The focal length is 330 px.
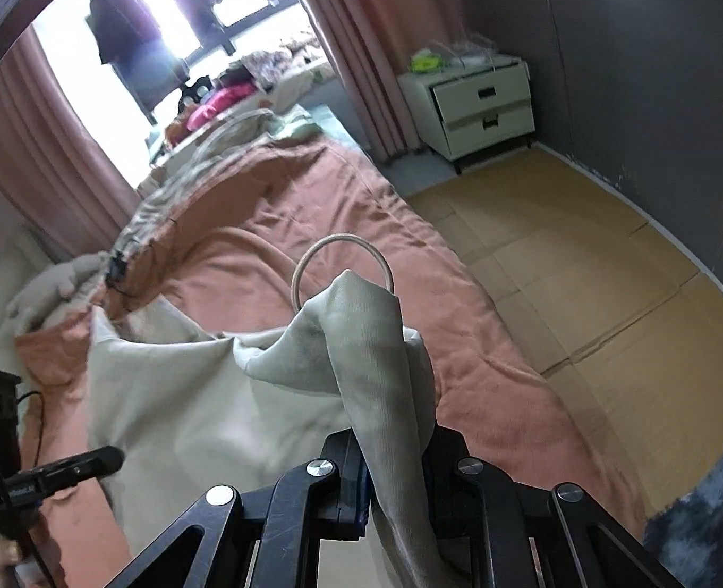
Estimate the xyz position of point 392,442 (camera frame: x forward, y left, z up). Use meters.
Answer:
(0.071, -0.007, -0.035)

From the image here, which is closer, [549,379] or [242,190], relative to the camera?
[549,379]

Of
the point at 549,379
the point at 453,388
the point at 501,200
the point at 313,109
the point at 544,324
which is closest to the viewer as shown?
the point at 453,388

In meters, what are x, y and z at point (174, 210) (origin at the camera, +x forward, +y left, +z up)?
(0.801, 0.533, 0.244)

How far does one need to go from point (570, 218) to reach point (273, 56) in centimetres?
149.5

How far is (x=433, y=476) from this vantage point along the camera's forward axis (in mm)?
73

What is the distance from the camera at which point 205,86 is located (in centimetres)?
163.4

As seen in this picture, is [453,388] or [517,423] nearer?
[517,423]

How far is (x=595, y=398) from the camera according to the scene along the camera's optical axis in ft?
1.727

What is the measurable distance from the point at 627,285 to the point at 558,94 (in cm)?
75.0

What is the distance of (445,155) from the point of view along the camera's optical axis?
4.053 ft

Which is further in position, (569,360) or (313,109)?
(313,109)

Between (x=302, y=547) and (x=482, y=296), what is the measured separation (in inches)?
11.96

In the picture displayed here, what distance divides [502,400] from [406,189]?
1235 millimetres

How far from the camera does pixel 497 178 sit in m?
1.143

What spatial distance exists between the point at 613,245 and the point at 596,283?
171 mm

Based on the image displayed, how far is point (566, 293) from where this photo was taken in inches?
28.13

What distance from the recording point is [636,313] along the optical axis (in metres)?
0.586

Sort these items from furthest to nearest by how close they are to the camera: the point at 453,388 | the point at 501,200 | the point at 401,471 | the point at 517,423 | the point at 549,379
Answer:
the point at 501,200, the point at 549,379, the point at 453,388, the point at 517,423, the point at 401,471

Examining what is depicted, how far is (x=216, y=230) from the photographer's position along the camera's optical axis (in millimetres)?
697

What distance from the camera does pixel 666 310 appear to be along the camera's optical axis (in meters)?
0.543

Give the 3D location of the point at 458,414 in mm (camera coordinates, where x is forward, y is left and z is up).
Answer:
(245, -78, -98)

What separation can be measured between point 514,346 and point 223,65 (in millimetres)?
1892
